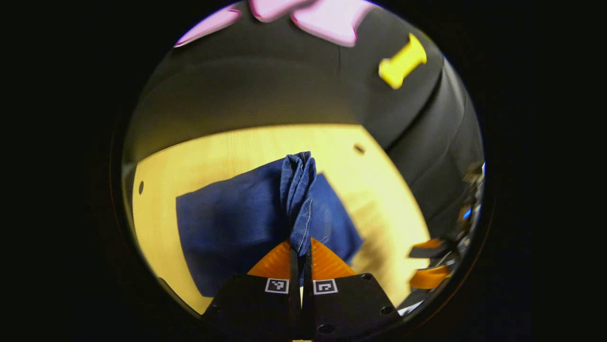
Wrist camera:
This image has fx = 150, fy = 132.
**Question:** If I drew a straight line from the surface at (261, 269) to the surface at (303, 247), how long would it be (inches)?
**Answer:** approximately 1.7 inches

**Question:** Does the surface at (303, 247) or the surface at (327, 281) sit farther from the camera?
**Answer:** the surface at (303, 247)

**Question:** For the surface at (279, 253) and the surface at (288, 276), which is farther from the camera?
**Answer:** the surface at (279, 253)

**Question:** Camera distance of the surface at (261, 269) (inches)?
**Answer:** approximately 3.0 inches

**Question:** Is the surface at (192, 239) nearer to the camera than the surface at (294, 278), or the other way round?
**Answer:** the surface at (294, 278)

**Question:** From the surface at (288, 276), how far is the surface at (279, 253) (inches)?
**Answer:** approximately 1.2 inches

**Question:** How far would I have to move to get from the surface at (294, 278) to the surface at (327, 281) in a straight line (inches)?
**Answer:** approximately 0.8 inches

